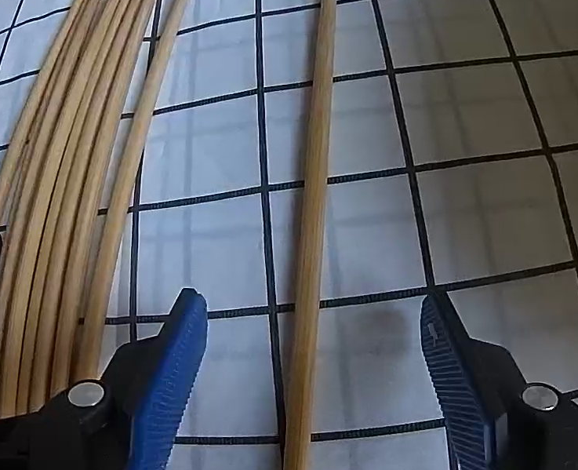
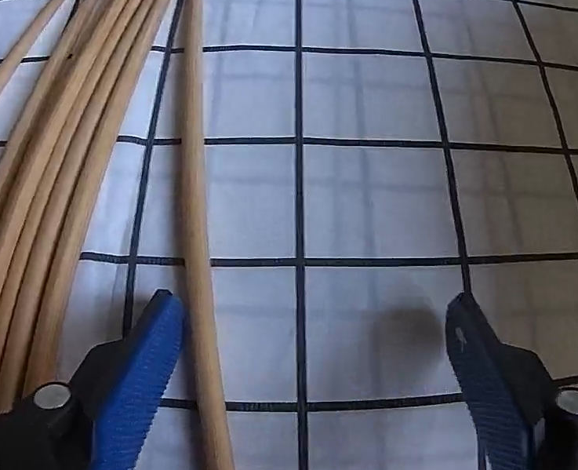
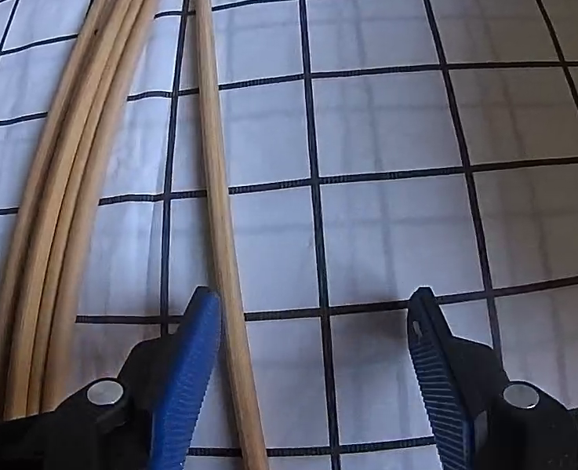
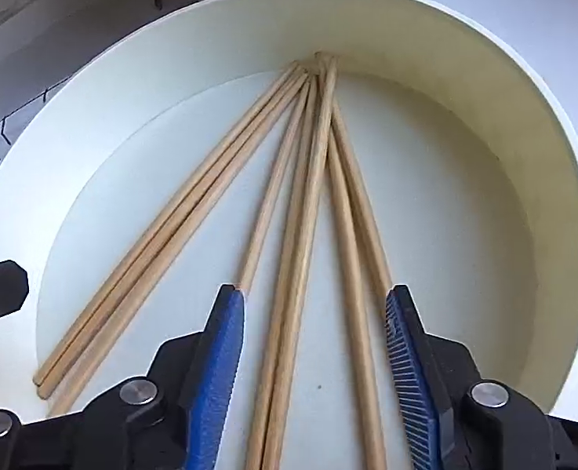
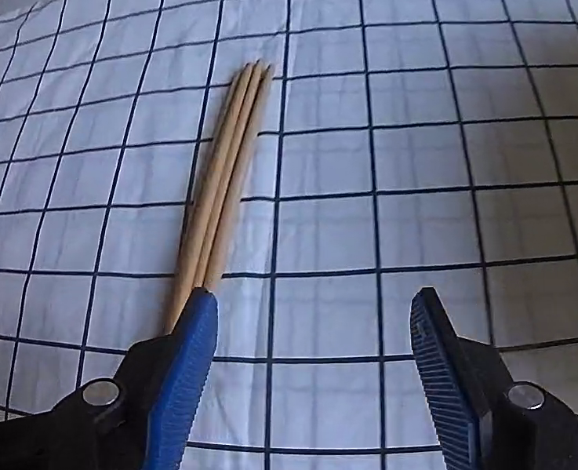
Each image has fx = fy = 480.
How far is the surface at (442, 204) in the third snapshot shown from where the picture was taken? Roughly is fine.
~5 in
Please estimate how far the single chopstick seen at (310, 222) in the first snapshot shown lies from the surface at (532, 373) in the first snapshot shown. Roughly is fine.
~3 in
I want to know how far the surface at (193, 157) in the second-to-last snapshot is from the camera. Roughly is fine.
~11 in
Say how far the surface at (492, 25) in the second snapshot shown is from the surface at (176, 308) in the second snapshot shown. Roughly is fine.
~6 in
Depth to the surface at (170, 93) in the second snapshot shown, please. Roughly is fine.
~6 in
